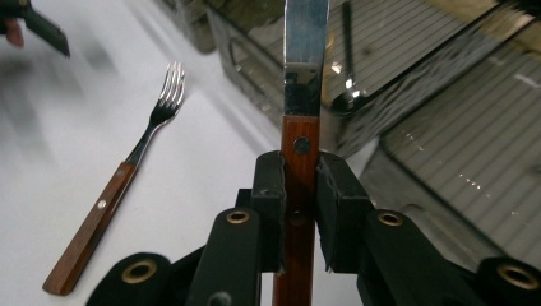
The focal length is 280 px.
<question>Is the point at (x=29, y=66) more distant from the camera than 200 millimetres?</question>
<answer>yes</answer>
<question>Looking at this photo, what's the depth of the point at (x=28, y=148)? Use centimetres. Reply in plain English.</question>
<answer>The z-distance from the camera to the point at (x=28, y=148) is 25 centimetres.</answer>
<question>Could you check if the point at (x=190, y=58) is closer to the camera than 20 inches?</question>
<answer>yes</answer>
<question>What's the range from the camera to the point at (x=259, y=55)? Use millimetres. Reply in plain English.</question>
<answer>The estimated depth of the point at (x=259, y=55) from the camera is 187 millimetres.</answer>
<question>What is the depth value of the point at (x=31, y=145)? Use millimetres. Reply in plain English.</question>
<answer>Relative to the camera, the point at (x=31, y=145) sits at a depth of 251 millimetres.</answer>
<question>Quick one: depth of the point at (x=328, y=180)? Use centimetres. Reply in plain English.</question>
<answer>The range from the camera to the point at (x=328, y=180) is 8 centimetres.</answer>
